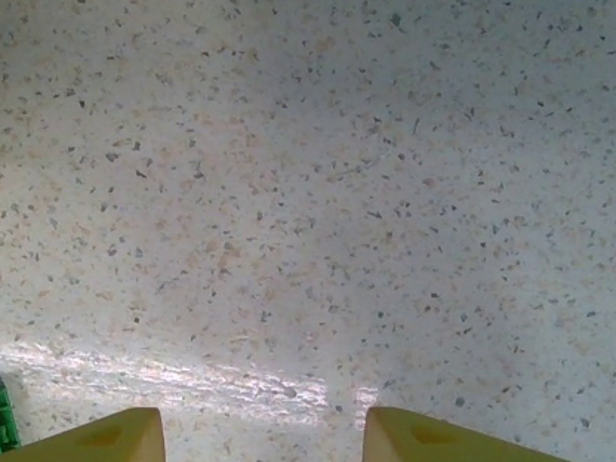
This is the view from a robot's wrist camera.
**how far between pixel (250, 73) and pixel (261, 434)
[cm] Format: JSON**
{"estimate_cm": 14}

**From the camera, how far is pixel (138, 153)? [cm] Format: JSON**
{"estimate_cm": 20}

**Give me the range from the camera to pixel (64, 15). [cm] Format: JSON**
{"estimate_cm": 19}

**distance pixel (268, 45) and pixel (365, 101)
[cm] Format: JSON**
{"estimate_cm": 4}

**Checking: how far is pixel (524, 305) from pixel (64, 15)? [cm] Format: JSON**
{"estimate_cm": 20}

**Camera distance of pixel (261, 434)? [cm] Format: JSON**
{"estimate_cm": 23}

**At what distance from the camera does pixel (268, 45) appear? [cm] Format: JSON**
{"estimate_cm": 20}

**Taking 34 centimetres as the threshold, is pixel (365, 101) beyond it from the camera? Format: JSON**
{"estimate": false}

